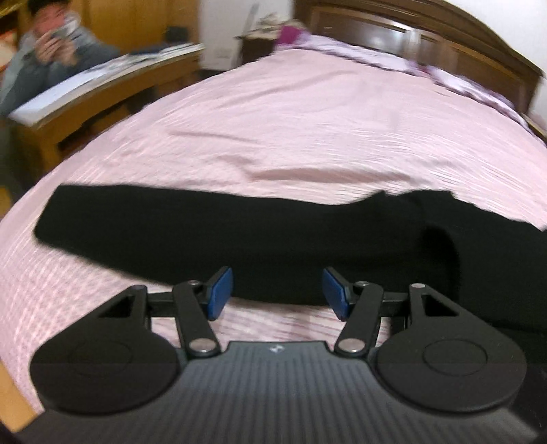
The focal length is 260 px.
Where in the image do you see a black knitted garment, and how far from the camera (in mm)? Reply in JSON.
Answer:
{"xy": [260, 236], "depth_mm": 243}

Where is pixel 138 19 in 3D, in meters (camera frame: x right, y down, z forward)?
(-1.051, -1.454, 1.303)

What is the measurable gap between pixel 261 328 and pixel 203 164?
222 mm

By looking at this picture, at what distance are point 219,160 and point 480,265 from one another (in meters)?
0.357

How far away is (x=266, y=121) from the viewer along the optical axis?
17.77 inches

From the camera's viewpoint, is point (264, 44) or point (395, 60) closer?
point (395, 60)

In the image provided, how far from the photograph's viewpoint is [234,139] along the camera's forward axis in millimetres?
382

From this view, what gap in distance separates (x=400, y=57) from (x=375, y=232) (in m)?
1.823

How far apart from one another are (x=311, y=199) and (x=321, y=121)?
0.778 ft

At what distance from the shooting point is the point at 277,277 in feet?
0.679

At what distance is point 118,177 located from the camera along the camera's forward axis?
29.8cm

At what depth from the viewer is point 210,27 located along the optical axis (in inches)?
76.42

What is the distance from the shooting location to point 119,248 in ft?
0.705

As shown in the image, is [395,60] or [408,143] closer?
[408,143]

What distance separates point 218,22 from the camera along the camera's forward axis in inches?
73.98

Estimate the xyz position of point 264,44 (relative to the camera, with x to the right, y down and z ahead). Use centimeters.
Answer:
(-9.3, -118.5, 153.2)

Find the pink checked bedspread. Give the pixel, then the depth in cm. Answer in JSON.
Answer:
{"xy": [308, 130], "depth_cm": 43.4}

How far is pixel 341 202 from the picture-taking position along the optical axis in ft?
0.979

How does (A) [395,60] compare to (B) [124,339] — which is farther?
(A) [395,60]
